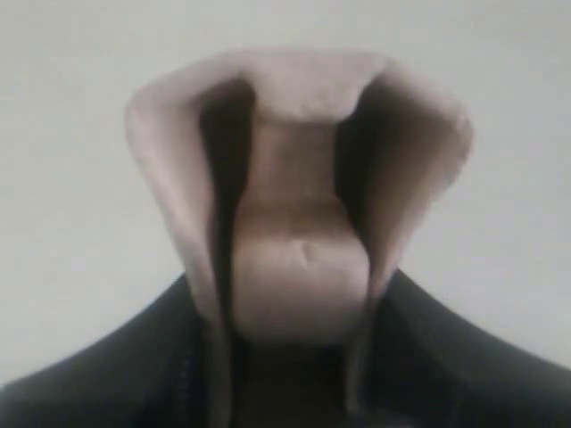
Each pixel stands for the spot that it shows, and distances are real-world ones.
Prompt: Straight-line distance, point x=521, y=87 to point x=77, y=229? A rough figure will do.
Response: About 29 centimetres.

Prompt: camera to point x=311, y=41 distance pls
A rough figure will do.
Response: About 25 centimetres.

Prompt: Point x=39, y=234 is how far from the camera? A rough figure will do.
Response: About 32 centimetres.

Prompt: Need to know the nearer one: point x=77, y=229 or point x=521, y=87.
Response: Point x=521, y=87.

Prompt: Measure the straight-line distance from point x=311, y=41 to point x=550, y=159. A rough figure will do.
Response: About 14 centimetres.

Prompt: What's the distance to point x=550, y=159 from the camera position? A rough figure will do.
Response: About 23 centimetres.

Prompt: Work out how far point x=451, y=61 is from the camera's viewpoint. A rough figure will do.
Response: About 23 centimetres.

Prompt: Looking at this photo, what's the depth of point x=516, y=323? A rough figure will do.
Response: About 24 centimetres.

